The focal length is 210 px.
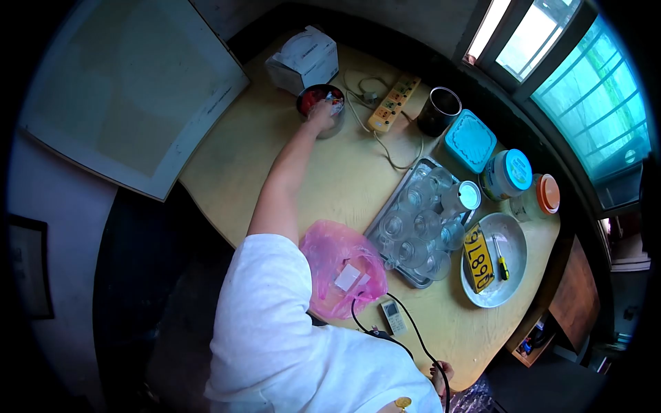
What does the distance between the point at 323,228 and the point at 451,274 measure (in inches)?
16.18

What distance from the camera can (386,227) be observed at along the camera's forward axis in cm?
59.6

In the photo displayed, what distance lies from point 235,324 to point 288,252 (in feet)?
0.341

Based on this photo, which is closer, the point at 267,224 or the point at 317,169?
the point at 267,224

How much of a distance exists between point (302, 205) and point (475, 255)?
54.5 cm

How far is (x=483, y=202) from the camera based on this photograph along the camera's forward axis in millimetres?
575

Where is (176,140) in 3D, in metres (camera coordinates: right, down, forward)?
(-0.559, -0.231, 0.585)

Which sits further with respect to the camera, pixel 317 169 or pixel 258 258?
pixel 317 169

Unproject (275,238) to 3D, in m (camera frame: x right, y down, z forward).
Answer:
(-0.064, 0.038, 0.231)

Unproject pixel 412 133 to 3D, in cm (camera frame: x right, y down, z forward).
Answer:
(26.1, -23.1, 63.2)

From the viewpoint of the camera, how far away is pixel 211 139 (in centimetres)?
66.1

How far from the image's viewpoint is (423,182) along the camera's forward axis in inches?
21.52

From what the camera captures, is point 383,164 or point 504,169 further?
point 383,164

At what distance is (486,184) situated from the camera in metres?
0.531

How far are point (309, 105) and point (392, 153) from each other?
0.938 ft

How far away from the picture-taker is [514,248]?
1.719 ft

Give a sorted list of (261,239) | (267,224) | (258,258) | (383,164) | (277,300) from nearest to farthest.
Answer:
(277,300) → (258,258) → (261,239) → (267,224) → (383,164)

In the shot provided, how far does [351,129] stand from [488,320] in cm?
80.8

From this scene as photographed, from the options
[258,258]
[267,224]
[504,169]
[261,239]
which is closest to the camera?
[258,258]

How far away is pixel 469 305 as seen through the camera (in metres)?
0.525

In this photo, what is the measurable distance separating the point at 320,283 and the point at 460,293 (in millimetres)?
447

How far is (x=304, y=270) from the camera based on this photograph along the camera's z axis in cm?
22.6

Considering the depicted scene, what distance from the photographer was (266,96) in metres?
0.662
